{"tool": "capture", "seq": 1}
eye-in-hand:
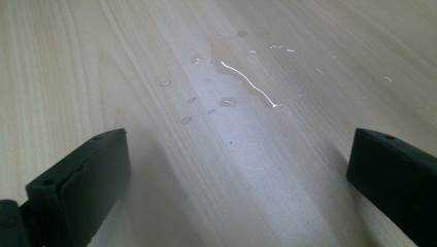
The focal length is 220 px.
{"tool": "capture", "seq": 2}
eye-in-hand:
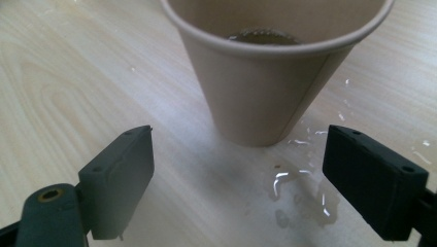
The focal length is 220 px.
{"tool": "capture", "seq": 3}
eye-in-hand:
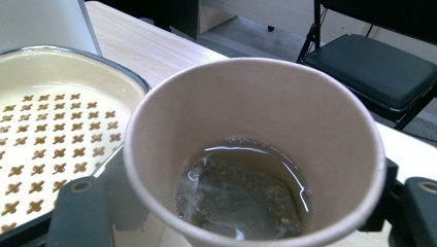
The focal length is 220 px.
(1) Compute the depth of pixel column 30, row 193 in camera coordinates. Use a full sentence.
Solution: Relative to the camera, pixel column 30, row 193 sits at a depth of 114 millimeters.
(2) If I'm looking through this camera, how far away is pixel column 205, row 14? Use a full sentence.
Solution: The camera sees pixel column 205, row 14 at a depth of 1812 millimeters.
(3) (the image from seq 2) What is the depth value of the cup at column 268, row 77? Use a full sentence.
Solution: The distance between the camera and the cup at column 268, row 77 comes out to 67 millimeters.
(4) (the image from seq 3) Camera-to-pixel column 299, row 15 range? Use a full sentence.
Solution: The range from the camera to pixel column 299, row 15 is 1345 millimeters.
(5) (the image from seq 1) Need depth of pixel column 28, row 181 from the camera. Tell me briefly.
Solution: Pixel column 28, row 181 is at a depth of 94 millimeters.
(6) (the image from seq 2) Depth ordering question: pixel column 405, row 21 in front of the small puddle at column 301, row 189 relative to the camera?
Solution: No.
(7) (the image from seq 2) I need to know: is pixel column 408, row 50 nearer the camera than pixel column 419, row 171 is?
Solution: No.
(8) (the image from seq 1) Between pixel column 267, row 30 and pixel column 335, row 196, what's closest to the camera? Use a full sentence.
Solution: Between pixel column 335, row 196 and pixel column 267, row 30, the nearer to the camera turns out to be pixel column 335, row 196.
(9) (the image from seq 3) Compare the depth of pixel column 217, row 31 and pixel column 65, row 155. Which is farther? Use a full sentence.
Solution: Comparing pixel column 217, row 31 with pixel column 65, row 155, the object at greater depth is pixel column 217, row 31.
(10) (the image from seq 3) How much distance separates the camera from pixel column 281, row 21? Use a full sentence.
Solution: Pixel column 281, row 21 has a depth from the camera of 1435 millimeters.
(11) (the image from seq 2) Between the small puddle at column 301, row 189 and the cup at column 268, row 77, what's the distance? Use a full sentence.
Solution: The segment joining the small puddle at column 301, row 189 and the cup at column 268, row 77 has a length of 76 millimeters.
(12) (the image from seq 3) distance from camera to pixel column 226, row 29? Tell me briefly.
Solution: Pixel column 226, row 29 is at a depth of 1971 millimeters.
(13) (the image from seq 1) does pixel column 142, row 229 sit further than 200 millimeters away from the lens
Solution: No.
